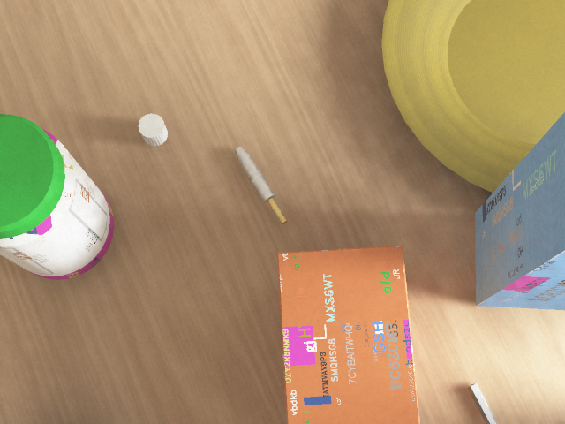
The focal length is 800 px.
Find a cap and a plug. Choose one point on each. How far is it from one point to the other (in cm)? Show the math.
Cap: pixel (153, 129), depth ≈ 49.0 cm
Plug: pixel (259, 181), depth ≈ 48.9 cm
Gap in the image plane ≈ 7.2 cm
Depth gap = 49.0 - 48.9 = 0.1 cm
Total distance = √(gap in the image plane² + depth gap²) = √(7.2² + 0.1²) = 7.2 cm
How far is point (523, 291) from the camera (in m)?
0.421
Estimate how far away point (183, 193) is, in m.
0.496
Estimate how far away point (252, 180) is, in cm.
49.1
